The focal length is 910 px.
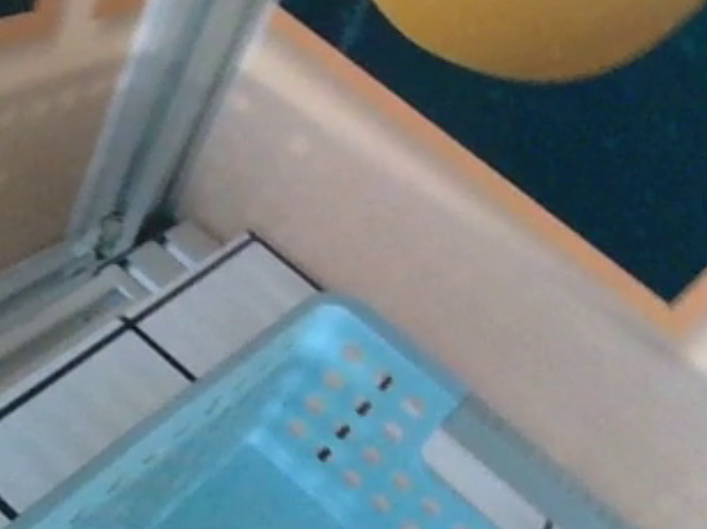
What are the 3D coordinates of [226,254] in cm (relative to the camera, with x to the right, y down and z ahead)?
(-6.3, -0.5, 45.1)

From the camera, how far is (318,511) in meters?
0.36

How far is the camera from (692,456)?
0.40m

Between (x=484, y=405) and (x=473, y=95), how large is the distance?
0.13 m

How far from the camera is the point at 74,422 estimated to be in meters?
0.34

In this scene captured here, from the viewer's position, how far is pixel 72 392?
354 millimetres

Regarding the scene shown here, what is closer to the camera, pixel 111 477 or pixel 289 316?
pixel 111 477

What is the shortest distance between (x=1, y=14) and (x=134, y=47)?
0.09 m

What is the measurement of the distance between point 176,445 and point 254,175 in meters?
0.20

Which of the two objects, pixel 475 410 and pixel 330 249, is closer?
pixel 475 410

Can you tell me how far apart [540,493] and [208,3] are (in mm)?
243

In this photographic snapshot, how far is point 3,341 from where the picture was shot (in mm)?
375

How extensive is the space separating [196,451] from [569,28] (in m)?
0.21

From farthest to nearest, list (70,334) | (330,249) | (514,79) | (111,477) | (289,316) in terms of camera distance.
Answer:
(330,249)
(70,334)
(514,79)
(289,316)
(111,477)

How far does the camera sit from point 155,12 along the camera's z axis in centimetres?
39.0

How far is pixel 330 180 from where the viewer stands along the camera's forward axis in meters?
0.43

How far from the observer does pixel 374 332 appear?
33.0 centimetres

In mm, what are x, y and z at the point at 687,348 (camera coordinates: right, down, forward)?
(139, 35, 385)

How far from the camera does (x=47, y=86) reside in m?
0.37

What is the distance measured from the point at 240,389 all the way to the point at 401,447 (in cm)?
6.9

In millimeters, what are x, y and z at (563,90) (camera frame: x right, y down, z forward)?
(83, -69, 368)

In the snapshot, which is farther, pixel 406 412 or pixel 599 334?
pixel 599 334

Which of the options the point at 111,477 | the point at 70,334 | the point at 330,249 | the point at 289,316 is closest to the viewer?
the point at 111,477
